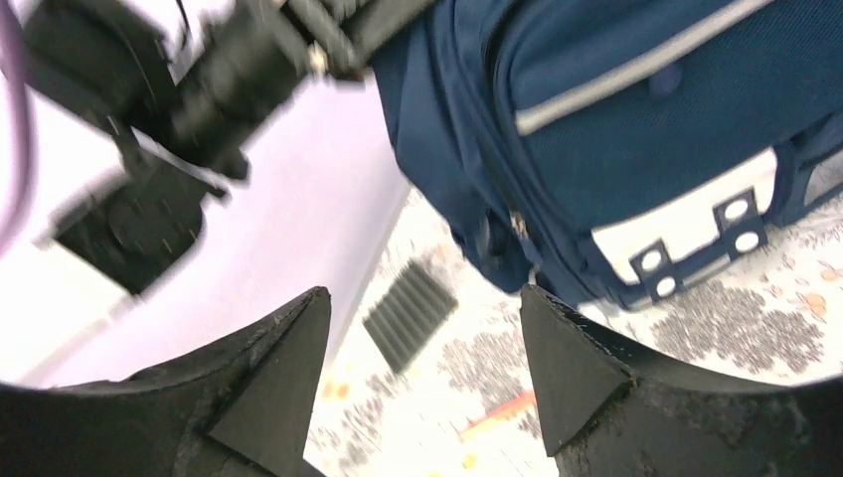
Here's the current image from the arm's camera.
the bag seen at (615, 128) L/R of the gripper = right
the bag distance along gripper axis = 0.10 m
